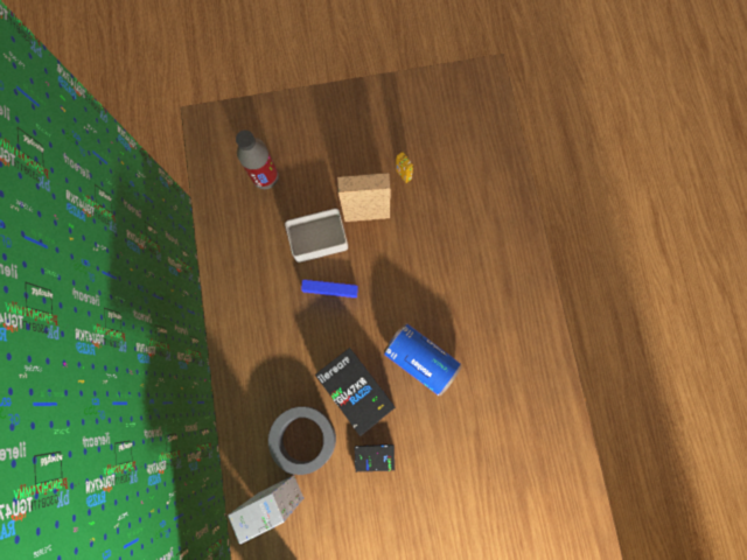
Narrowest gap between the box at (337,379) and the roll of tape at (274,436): 1.1 inches
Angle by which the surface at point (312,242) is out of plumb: 90 deg
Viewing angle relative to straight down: 12 deg
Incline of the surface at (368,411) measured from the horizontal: 0 deg
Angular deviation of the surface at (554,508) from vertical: 90 deg
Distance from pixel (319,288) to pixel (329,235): 4.2 inches
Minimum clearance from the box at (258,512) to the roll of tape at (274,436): 0.4 inches
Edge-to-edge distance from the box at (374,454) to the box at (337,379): 0.7 inches
